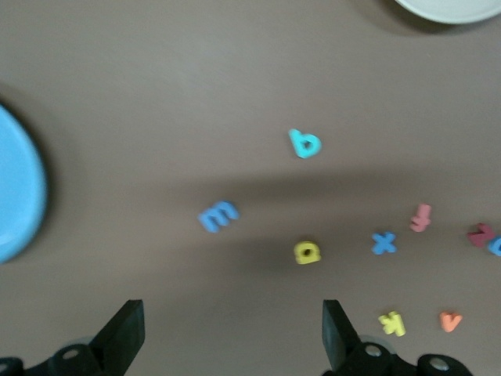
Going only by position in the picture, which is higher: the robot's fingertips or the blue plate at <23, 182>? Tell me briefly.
In the picture, the blue plate at <23, 182> appears higher than the robot's fingertips.
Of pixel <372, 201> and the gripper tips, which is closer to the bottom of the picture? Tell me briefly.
The gripper tips are nearer the bottom of the picture than pixel <372, 201>.
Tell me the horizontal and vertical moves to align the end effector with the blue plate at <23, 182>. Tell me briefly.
About 22.6 centimetres left and 5.9 centimetres up.
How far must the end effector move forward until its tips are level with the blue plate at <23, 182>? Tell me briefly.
Estimated 15.1 centimetres.
